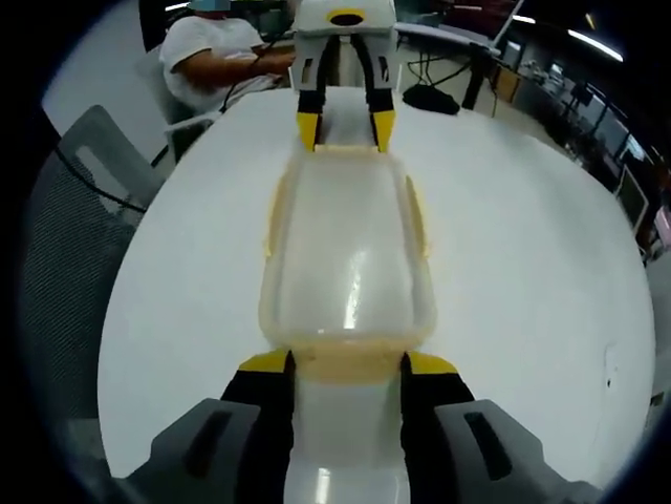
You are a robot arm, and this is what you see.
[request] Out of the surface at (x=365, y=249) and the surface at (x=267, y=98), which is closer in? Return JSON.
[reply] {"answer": "surface at (x=365, y=249)"}
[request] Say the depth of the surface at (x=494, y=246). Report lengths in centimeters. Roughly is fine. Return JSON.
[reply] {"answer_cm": 16}
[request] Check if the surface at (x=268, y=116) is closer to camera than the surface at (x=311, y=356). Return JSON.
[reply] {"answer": false}
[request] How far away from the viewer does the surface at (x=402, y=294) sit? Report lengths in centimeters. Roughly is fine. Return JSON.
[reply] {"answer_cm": 14}
